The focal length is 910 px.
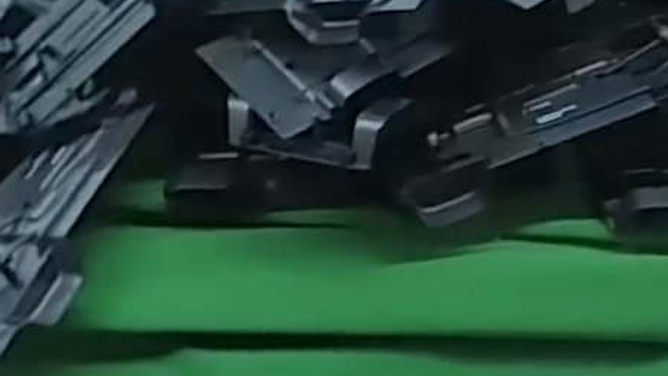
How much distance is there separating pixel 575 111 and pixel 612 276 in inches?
3.18

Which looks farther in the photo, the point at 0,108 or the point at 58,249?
the point at 0,108

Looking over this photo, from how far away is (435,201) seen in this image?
1.405ft

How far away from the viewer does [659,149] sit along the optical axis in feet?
1.48

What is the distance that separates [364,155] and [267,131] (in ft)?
0.16

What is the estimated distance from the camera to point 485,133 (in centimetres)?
43.0

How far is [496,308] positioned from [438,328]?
0.03 metres

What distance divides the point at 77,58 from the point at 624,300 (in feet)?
0.95

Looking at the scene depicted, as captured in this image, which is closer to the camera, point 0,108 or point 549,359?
point 549,359

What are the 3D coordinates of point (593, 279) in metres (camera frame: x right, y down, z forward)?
(0.124, 0.044, 0.426)

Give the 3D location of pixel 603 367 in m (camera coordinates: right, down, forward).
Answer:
(0.124, 0.083, 0.411)

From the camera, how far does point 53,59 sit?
0.47 meters

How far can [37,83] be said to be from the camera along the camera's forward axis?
0.48 meters

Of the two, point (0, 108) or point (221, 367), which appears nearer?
point (221, 367)

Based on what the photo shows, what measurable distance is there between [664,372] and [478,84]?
0.17 meters

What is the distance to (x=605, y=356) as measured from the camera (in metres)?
0.42

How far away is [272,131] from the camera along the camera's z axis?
403 millimetres

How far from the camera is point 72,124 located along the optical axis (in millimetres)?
478

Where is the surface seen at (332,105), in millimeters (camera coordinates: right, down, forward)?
(0, -36, 402)

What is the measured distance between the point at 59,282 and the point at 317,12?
16.3 centimetres

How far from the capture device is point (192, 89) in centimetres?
49.5
